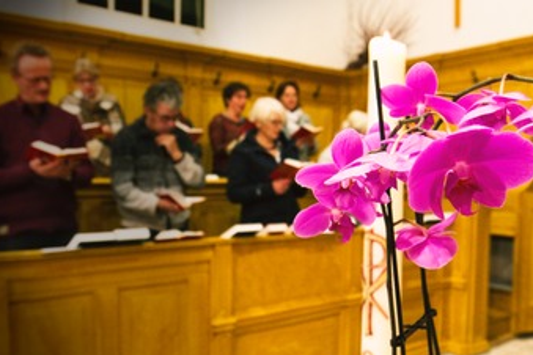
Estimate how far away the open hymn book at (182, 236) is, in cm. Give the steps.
Opposite edges: (155, 236), (204, 232)
Actual size ≈ 19.3 cm
Apparent size = √((204 − 155)² + (236 − 232)²) = 49 px
Focal length ≈ 540 px
Depth = focal length × actual size / apparent size = 540 × 19.3 / 49 = 212.7 cm
